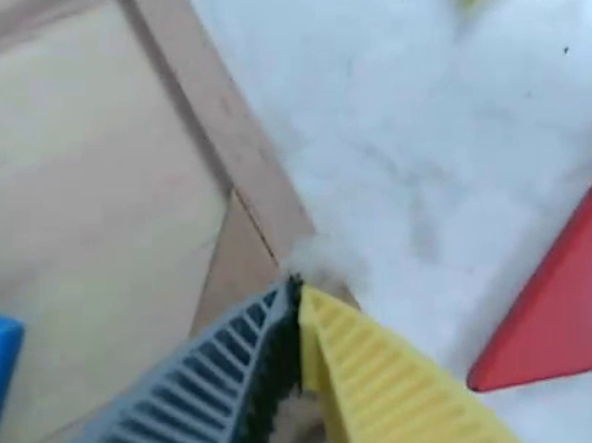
- Can you measure the surface at (310, 294) to the wooden tray at (185, 59)? [centimetres] Number only.
= 5.6
- Guess how far the surface at (488, 178) is from the lens. [centimetres] Number only.
= 13.4
- What distance separates the surface at (68, 19) from the surface at (103, 207)? [centimetres] Number only.
= 4.1
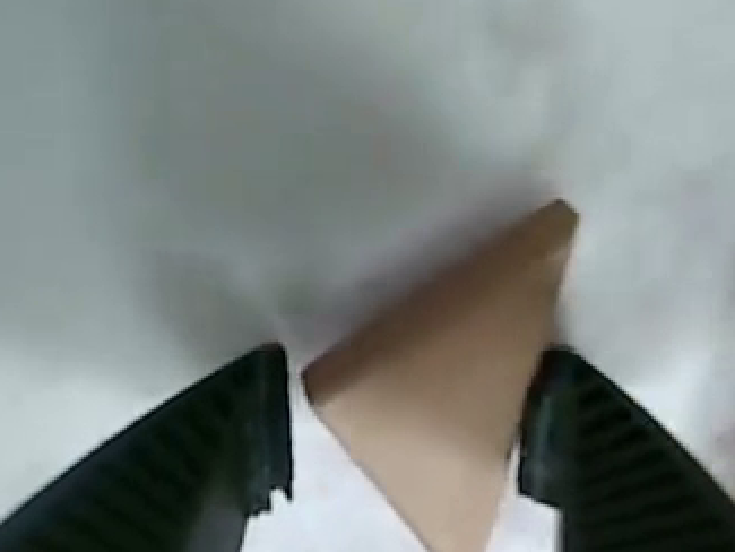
- Can you measure the tan triangle at (451, 342) to the surface at (439, 548)? [centimetres] Number only.
= 3.1
- Guess how far the tan triangle at (451, 342) is from the lens. [centimetres] Number only.
= 12.2
- What distance separates the surface at (333, 195) from the surface at (641, 100)? [centimetres] Number only.
= 3.7
